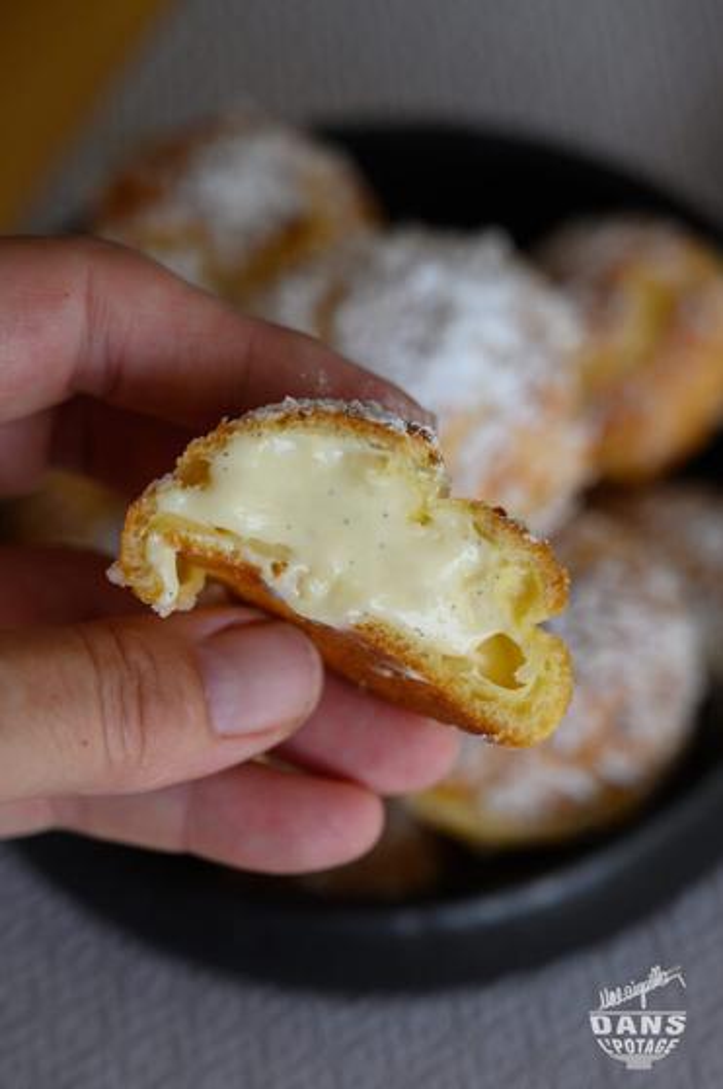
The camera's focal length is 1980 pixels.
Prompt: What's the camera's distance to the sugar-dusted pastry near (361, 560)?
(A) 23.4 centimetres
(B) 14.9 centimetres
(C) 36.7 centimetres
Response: A

